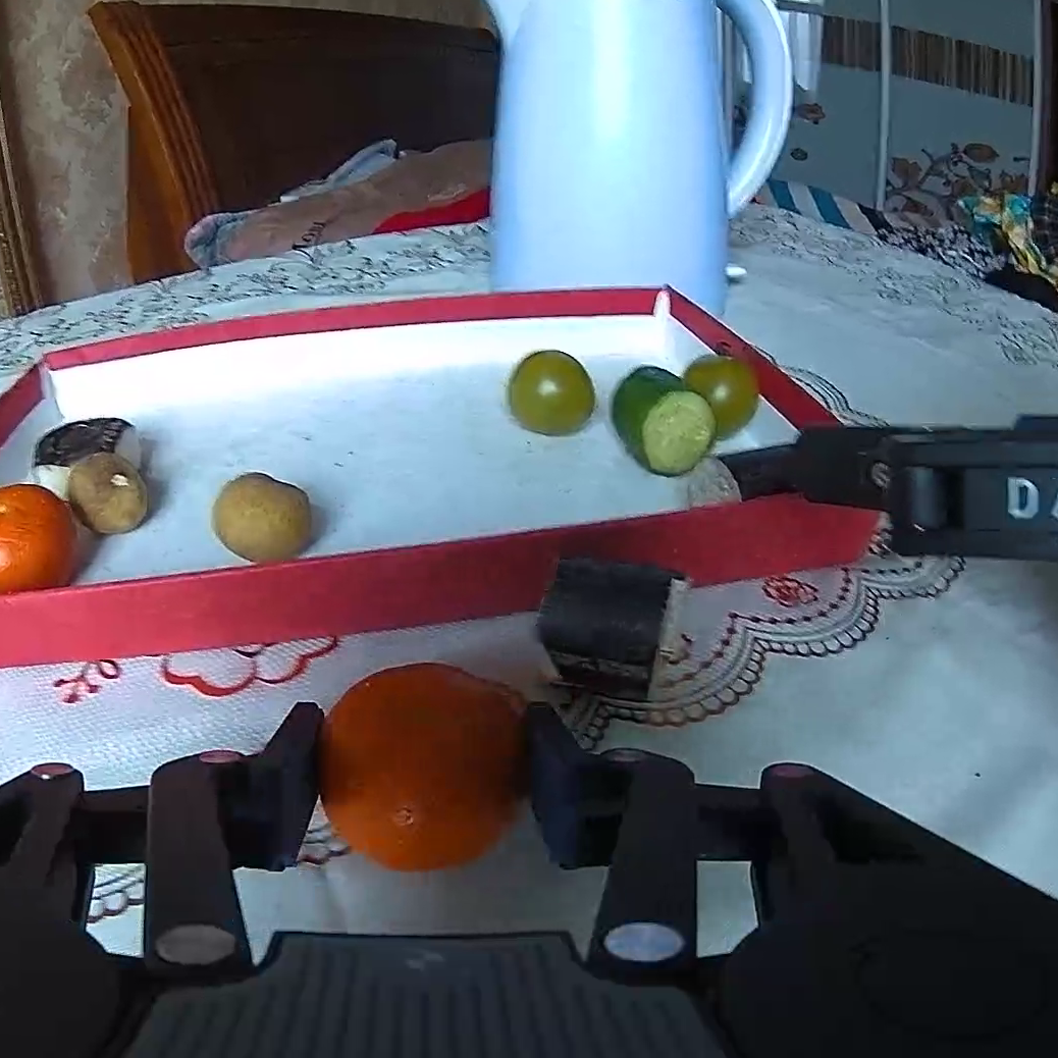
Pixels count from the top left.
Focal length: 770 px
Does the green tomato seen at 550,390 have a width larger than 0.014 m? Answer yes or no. Yes.
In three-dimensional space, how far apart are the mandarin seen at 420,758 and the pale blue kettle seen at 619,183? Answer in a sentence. The mandarin seen at 420,758 and the pale blue kettle seen at 619,183 are 0.36 m apart.
